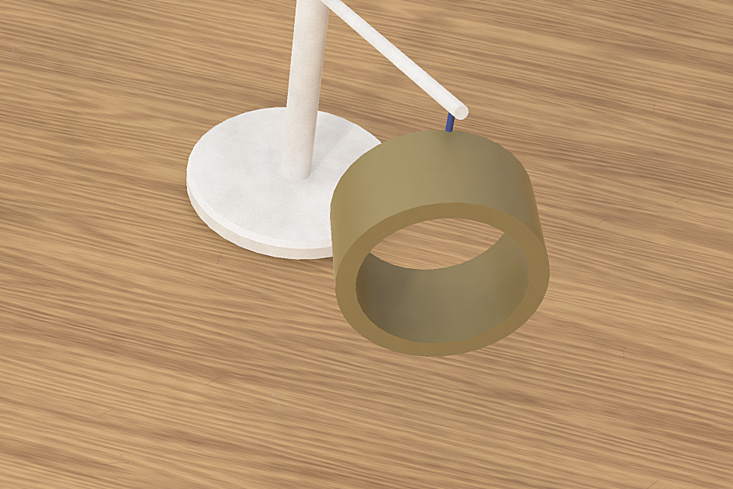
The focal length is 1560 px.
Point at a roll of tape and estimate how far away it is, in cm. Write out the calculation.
Location: (444, 295)
Endpoints: (421, 131), (453, 355)
Size in pixels = √((453 - 421)² + (355 - 131)²) = 226 px
Real size ≈ 10.4 cm
Distance from the camera = focal length · real size / size in pixels = 1560 · 10.4 / 226 = 71.8 cm
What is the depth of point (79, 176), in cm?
90.0
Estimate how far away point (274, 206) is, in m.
0.88
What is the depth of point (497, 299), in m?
0.71
